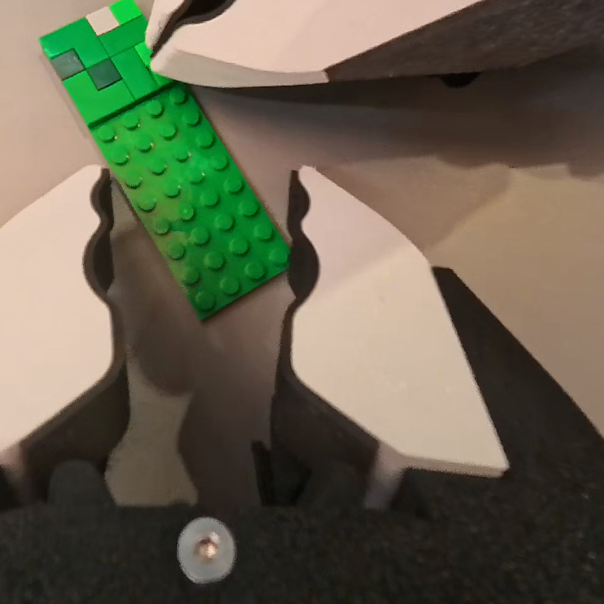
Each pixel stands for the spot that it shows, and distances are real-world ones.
(1) need distance the spot at (x=462, y=340) to the spot at (x=431, y=368)
Roughly is fine. Say it as you would aloud.
Solution: One centimetre.
(2) need distance the spot at (x=261, y=96) to the spot at (x=207, y=435)
Roughly is fine. Say it as you would aloud.
Solution: Ten centimetres.
(3) need distance the spot at (x=166, y=159) to the spot at (x=470, y=155)
Roughly is fine. Say it as you would aloud.
Solution: Nine centimetres.
(4) Depth reading at the spot at (x=207, y=435)? Roughly is fine. Say it as you would aloud.
Solution: Fourteen centimetres.
